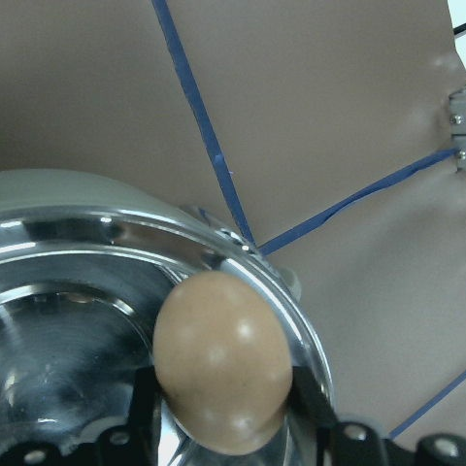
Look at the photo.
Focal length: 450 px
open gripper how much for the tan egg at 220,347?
roughly 43 mm
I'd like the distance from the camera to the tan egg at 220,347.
roughly 138 mm
